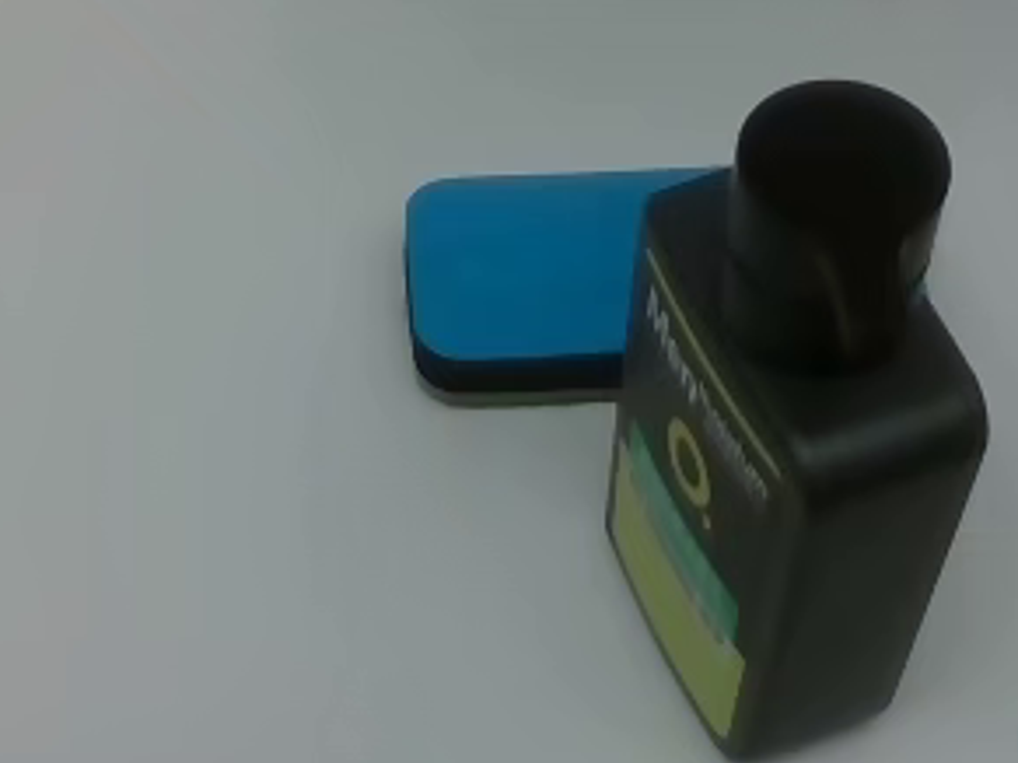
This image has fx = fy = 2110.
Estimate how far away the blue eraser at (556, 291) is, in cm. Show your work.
Physical span ≈ 5.0 cm
Endpoints: (556, 176), (556, 397)
Apparent span = 397 - 176 = 221 px
Distance = focal length × physical span / apparent span = 2110 × 5.0 / 221 = 47.7 cm
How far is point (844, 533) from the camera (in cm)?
33.2
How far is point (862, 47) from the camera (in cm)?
51.3
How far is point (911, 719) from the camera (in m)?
0.409
